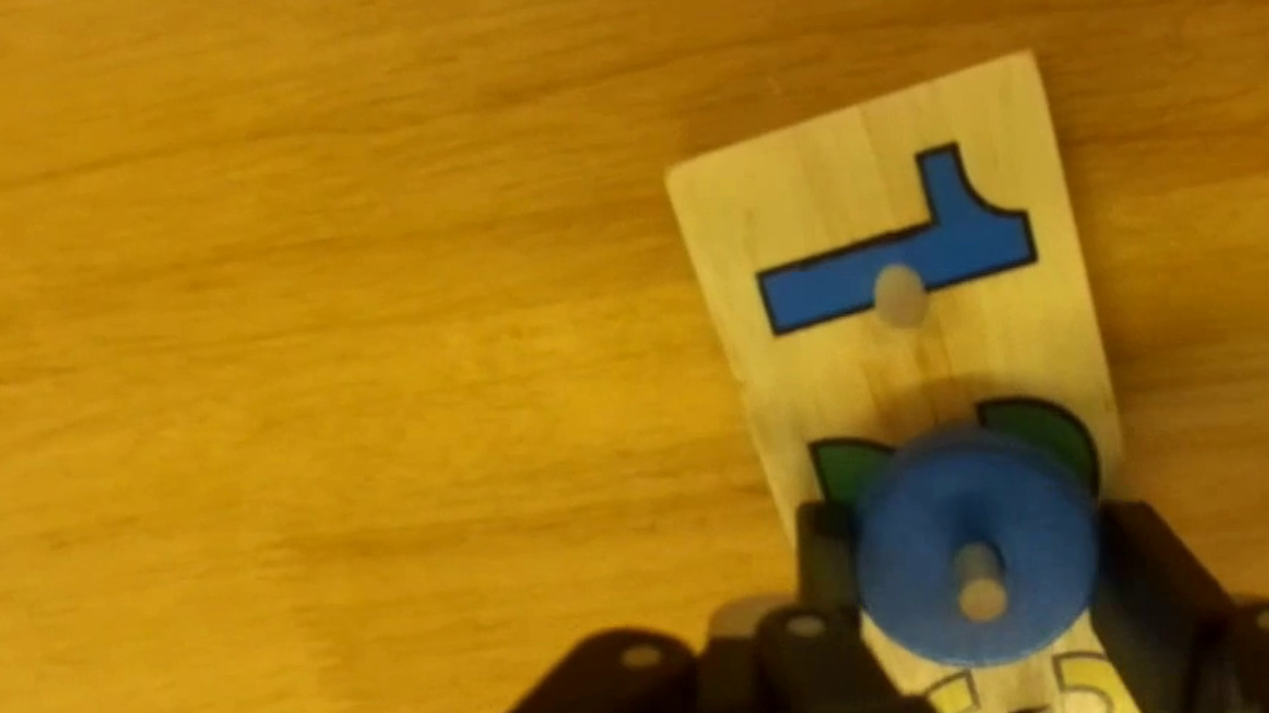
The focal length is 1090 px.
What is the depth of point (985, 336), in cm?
16.5
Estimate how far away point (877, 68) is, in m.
0.157
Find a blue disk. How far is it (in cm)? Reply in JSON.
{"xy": [972, 488], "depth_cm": 15.5}
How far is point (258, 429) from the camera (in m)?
0.186
